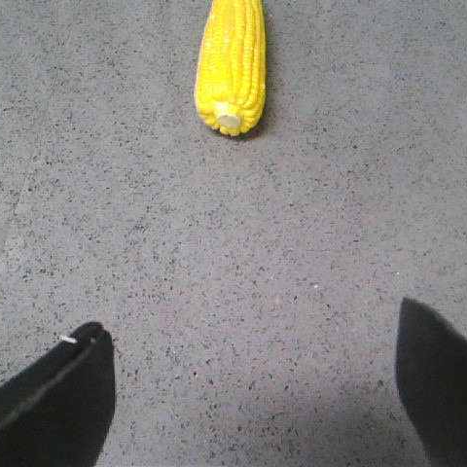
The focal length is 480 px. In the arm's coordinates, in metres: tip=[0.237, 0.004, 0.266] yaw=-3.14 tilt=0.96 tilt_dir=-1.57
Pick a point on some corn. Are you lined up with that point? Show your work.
Corn: at (229, 92)
Going straight down, the gripper lands at: (261, 458)
Gap right in the picture ≈ -0.019 m
Gap up in the picture ≈ 0.220 m
Picture right, in the arm's axes = (cos(yaw), sin(yaw)) = (cos(-3.14), sin(-3.14)) = (-1.000, -0.002)
Picture up, in the arm's axes = (-sin(yaw), cos(yaw)) = (0.002, -1.000)
Move = gap right · picture right + gap up · picture up = -0.019 · (-1.000, -0.002) + 0.220 · (0.002, -1.000) = (0.019, -0.220) m
Target = tip + move = (0.237, 0.004) + (0.019, -0.220) = (0.256, -0.216) m
Length of the move = √(0.019² + (-0.220)²) = 0.221 m
Lined up (within 0.02 m)? 0.221 ≥ 0.02, so no
